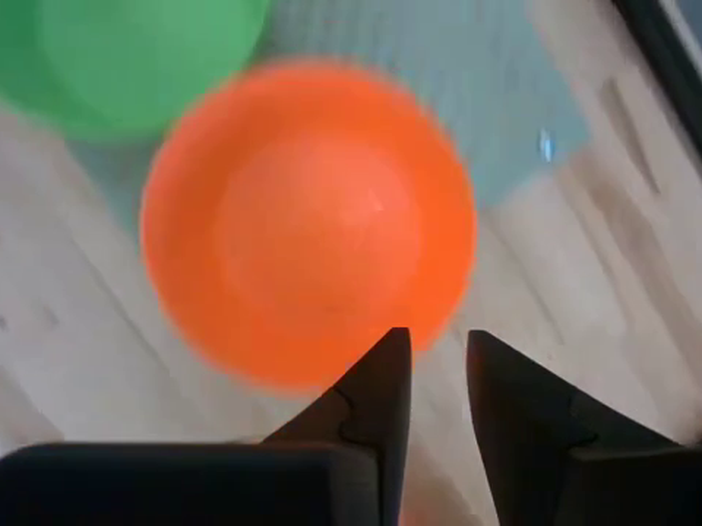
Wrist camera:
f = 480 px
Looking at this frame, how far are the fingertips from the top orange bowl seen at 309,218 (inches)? 4.0 in
